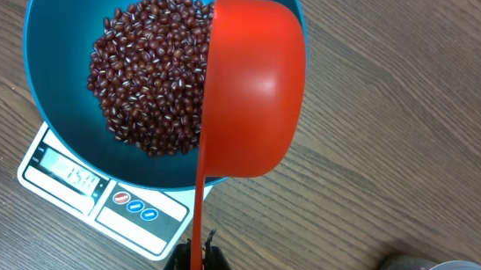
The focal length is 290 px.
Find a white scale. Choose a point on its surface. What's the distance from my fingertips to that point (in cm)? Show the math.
Where the fingertips would meet: pixel (203, 260), depth ≈ 9.5 cm
White scale: pixel (141, 216), depth ≈ 25.4 cm
Ahead = object depth - fingertip depth = 25.4 - 9.5 = 15.9 cm
Right of the fingertips ≈ -5.6 cm
Down from the fingertips ≈ 2.0 cm
Distance = √(ahead² + right² + down²) = √(15.9² + (-5.6)² + 2.0²) = 17.0 cm
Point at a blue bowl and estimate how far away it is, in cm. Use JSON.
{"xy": [62, 28], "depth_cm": 18.6}
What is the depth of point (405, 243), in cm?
29.6
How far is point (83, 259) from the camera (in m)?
0.269
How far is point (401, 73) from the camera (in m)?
0.287
